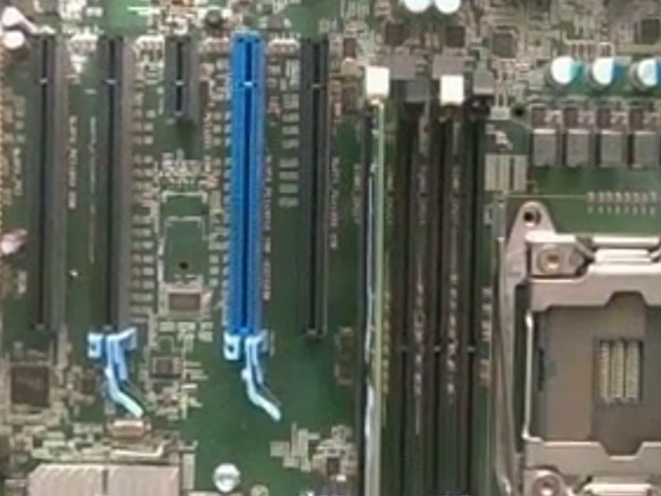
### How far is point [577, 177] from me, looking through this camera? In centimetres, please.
29.0 centimetres

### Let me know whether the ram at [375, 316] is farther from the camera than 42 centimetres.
no

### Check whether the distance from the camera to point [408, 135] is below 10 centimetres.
no

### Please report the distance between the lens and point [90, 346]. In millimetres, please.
281 millimetres

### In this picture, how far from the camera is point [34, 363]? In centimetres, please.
29.6 centimetres

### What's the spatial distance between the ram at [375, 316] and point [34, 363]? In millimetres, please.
110 millimetres

